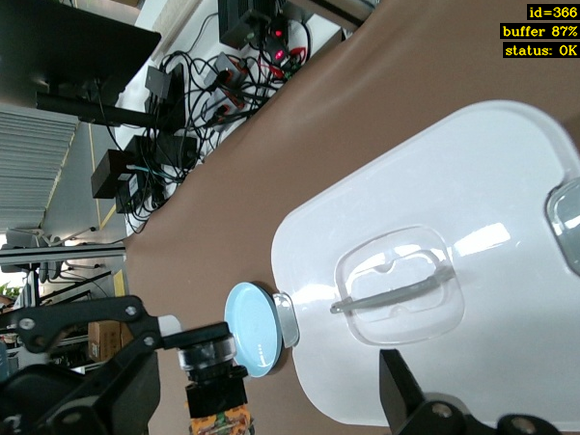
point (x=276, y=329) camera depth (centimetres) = 66.9
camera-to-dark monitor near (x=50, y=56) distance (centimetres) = 81.5
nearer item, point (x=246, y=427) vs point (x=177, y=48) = point (x=246, y=427)
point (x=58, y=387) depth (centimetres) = 24.2
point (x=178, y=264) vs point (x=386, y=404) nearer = point (x=386, y=404)
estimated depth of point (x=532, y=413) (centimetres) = 24.7
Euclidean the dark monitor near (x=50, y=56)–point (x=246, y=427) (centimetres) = 89.3
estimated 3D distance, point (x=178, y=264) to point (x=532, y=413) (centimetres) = 89.0
